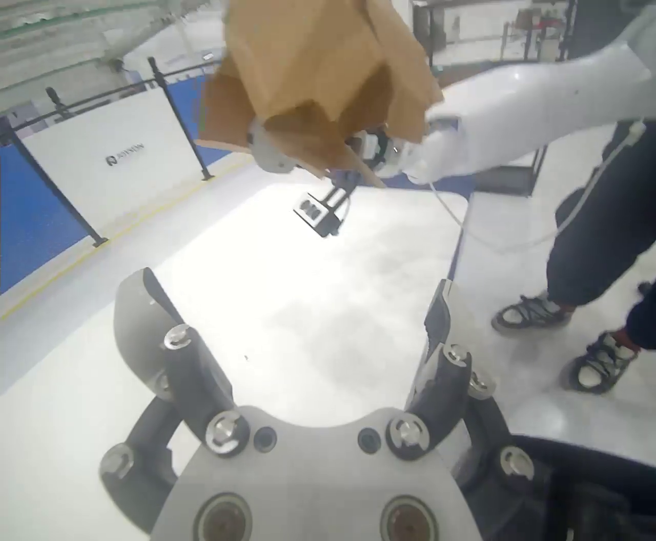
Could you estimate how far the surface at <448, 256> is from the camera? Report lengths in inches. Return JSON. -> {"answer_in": 16.0}
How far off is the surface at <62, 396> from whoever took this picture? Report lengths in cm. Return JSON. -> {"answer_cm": 36.4}
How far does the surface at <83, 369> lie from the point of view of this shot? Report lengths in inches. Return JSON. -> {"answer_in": 15.6}
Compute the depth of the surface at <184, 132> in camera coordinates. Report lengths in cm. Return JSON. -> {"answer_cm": 281.1}
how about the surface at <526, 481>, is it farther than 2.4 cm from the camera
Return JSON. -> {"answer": true}
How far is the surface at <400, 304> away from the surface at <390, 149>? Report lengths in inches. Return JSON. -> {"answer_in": 8.2}
